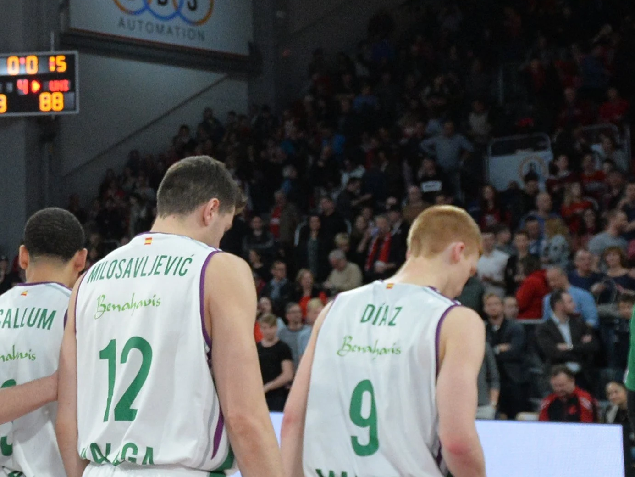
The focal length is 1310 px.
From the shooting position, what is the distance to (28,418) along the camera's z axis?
3998 mm

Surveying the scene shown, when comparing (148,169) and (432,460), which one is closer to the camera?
(432,460)

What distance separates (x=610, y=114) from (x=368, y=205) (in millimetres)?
3271

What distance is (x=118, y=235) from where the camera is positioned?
745 inches

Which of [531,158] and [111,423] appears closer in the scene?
[111,423]

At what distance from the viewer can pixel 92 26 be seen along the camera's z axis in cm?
2039

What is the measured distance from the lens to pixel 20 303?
409 cm

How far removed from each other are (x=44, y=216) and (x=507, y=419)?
831cm

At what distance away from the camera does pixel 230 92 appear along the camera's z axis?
2285 cm

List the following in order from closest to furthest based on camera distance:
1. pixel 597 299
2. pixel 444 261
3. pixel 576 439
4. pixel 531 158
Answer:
pixel 444 261 → pixel 576 439 → pixel 597 299 → pixel 531 158

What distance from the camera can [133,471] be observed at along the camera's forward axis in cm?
352

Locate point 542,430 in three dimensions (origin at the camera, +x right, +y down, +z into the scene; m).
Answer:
(1.87, 1.63, 11.44)

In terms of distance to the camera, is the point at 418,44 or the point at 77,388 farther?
the point at 418,44

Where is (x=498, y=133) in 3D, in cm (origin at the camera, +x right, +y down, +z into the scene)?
(243, -143, 1869)

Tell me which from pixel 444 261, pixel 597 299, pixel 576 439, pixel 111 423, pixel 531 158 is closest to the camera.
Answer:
pixel 111 423

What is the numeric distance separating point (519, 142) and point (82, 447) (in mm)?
14887

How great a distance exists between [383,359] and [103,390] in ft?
2.98

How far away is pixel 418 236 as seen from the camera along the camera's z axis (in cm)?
421

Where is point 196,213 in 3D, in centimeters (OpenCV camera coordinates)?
(-34, -7, 372)

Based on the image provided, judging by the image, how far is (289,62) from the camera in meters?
23.1

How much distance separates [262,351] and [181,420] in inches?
394

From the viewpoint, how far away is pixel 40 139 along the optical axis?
19955 millimetres

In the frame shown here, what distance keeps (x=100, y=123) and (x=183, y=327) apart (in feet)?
58.8
